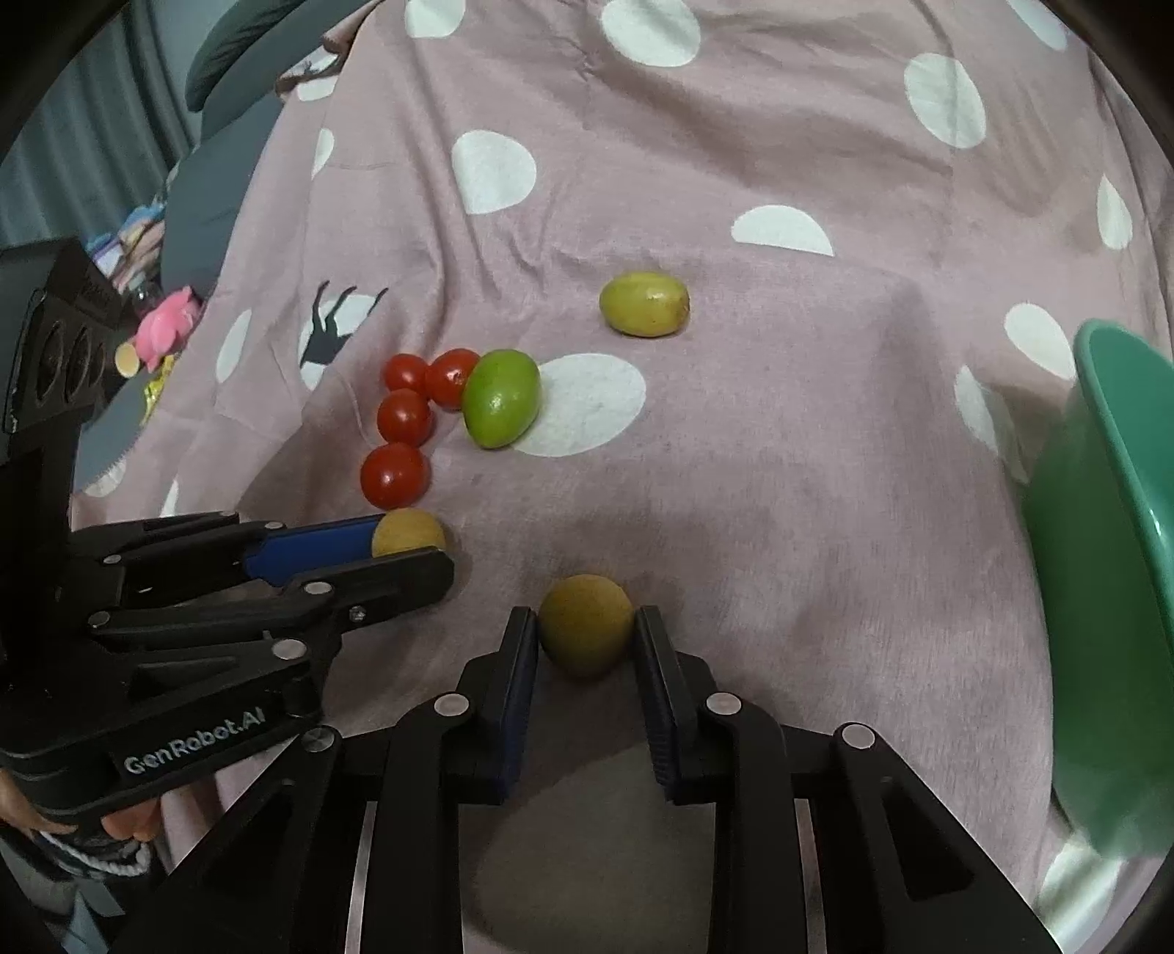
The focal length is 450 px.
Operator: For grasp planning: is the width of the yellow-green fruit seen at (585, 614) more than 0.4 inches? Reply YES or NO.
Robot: YES
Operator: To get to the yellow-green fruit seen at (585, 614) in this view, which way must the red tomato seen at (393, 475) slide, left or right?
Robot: right
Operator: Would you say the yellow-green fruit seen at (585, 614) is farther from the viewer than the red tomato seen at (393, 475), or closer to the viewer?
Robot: closer
